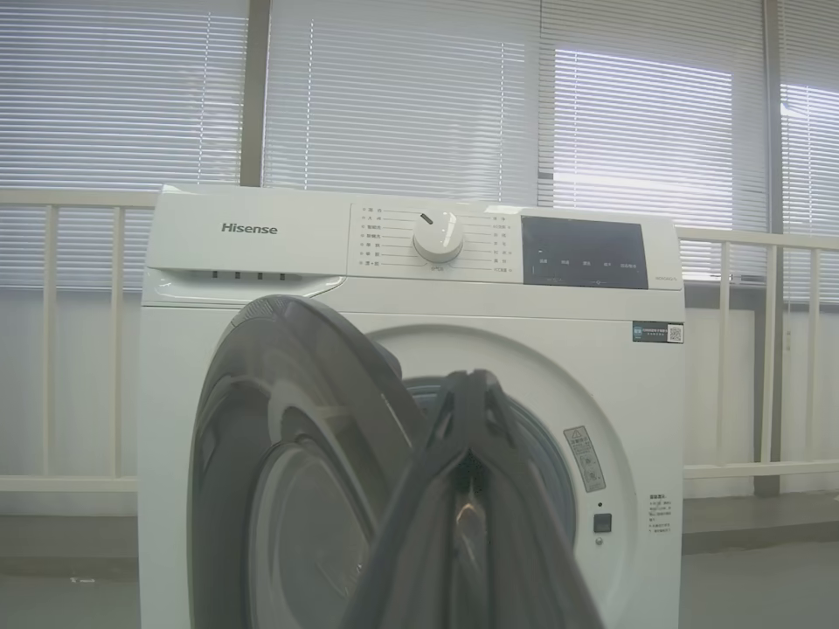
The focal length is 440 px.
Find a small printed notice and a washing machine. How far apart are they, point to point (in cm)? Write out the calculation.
Small printed notice: pixel (659, 503), depth ≈ 47.6 cm
Washing machine: pixel (530, 293), depth ≈ 45.9 cm
Gap across the image ≈ 27.3 cm
Depth gap = 47.6 - 45.9 = 1.7 cm
Straight-line distance = √(gap across the image² + depth gap²) = √(27.3² + 1.7²) = 27.4 cm
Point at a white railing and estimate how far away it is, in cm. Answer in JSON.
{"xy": [52, 199], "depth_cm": 101.6}
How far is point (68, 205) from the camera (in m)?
1.018
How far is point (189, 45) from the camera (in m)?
1.122
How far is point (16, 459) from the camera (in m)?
1.026
